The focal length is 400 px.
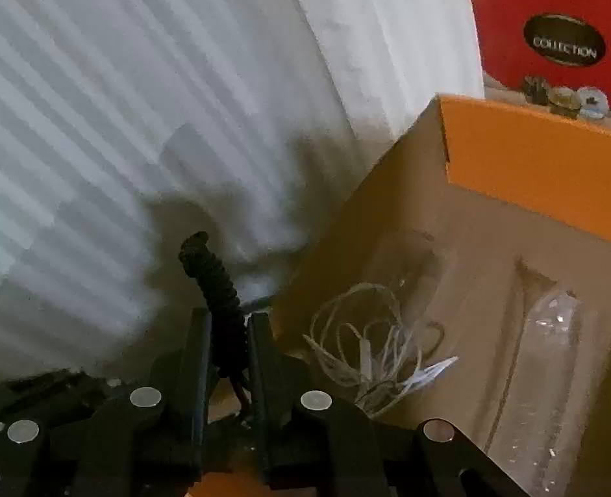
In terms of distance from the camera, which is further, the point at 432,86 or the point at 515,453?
the point at 432,86

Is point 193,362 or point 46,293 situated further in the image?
point 46,293

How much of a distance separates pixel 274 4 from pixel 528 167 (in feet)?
0.682

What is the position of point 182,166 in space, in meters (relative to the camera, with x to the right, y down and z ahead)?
(-0.111, -0.074, 0.344)

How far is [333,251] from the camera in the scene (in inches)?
9.58

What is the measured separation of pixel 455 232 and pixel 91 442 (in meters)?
0.279

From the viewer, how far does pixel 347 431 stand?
7.2 cm

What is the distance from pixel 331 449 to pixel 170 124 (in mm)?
302

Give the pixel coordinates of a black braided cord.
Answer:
(215, 290)

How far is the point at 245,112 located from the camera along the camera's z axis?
1.044 ft

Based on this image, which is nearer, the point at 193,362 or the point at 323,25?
the point at 193,362

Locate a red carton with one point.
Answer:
(569, 46)

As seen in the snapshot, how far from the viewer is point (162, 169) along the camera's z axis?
13.19 inches

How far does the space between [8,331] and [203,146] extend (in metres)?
0.271

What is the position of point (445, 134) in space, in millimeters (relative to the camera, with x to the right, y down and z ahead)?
(106, -80, 274)

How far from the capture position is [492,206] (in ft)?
0.950

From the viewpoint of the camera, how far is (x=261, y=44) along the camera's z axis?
0.265 m

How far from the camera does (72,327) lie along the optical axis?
36.6 centimetres

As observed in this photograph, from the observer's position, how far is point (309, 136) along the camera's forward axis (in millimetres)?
345

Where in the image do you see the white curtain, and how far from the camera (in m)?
[43,46], 0.204 m
